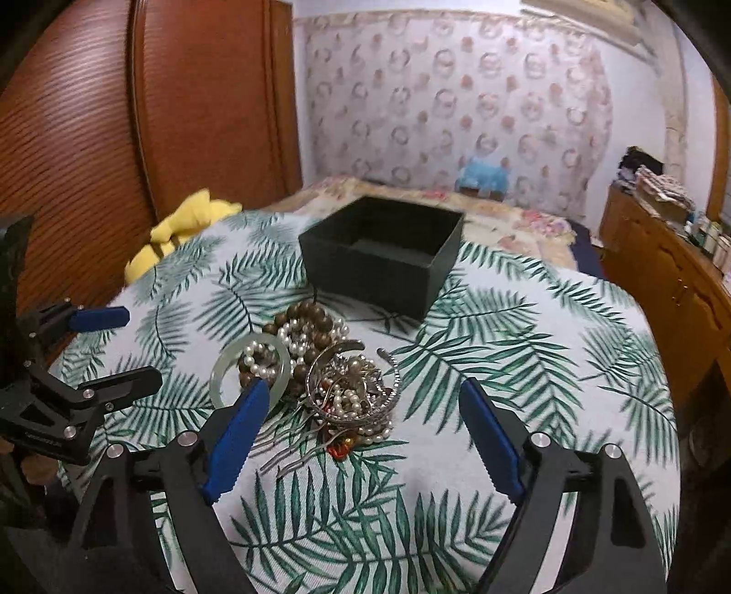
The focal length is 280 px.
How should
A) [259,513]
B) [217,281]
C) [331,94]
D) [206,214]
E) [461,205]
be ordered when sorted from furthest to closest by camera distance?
[331,94], [461,205], [206,214], [217,281], [259,513]

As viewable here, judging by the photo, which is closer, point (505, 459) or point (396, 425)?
point (505, 459)

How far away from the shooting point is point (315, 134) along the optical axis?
203.1cm

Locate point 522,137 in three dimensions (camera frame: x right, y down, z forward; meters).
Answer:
(1.103, -1.191, 1.462)

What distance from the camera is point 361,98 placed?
1.709 m

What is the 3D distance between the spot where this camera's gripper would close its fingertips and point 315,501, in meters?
0.081

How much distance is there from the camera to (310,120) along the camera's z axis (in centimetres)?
196.3

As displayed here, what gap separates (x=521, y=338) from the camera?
219 mm

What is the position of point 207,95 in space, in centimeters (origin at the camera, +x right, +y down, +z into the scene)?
(-61.7, -83.9, 73.9)

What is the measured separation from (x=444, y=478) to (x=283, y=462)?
9.9cm

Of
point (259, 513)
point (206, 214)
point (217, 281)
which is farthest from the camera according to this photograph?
point (206, 214)

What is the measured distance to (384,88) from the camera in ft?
5.264

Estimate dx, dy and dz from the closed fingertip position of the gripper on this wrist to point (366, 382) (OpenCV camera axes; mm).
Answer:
(1, 11, 46)

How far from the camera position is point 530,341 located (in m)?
0.216

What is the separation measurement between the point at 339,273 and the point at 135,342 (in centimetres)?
24.0

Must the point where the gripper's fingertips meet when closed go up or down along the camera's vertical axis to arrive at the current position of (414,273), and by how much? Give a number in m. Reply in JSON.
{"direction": "up", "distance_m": 0.063}

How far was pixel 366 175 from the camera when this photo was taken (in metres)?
2.116

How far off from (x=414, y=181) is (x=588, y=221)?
4.621ft

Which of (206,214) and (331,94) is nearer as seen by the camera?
(206,214)

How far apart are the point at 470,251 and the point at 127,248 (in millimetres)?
1038

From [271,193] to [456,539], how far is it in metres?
1.489

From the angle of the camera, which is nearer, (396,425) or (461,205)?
(396,425)

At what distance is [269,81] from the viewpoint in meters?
0.980

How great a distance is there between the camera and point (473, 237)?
996 mm

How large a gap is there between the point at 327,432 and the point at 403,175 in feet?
7.125

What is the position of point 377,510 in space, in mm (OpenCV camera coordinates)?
(8, 114, 130)

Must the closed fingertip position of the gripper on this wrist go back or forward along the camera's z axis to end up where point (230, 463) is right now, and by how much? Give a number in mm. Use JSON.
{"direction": "back", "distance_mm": 58}
